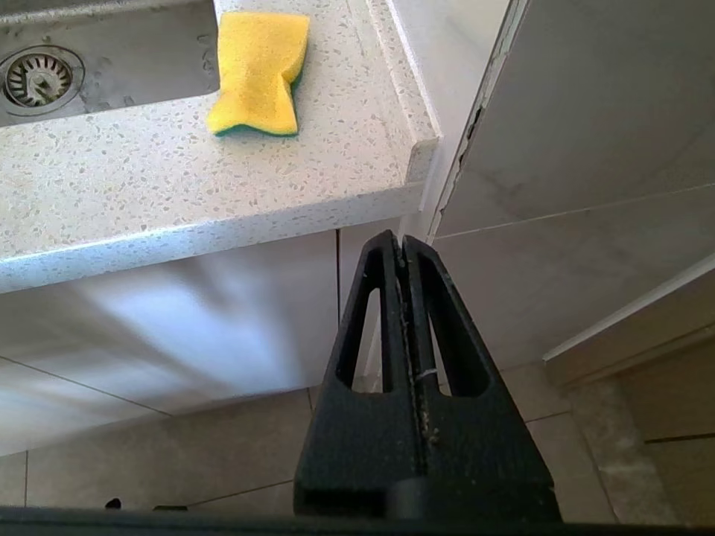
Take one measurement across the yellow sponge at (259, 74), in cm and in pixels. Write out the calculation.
True span ≈ 5.3 cm
Edge pixels: (219, 70), (296, 78)
Apparent span = sqrt((296 - 219)^2 + (78 - 70)^2) = 77 px
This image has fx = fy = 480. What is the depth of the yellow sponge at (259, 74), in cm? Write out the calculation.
Depth = focal length * true span / apparent span = 480 * 5.3 / 77 = 33.0 cm
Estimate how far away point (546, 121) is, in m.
0.264
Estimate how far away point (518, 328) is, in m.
0.775
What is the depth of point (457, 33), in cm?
23.6
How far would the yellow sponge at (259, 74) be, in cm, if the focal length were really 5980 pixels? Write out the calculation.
Depth = focal length * true span / apparent span = 5980 * 5.3 / 77 = 411.6 cm
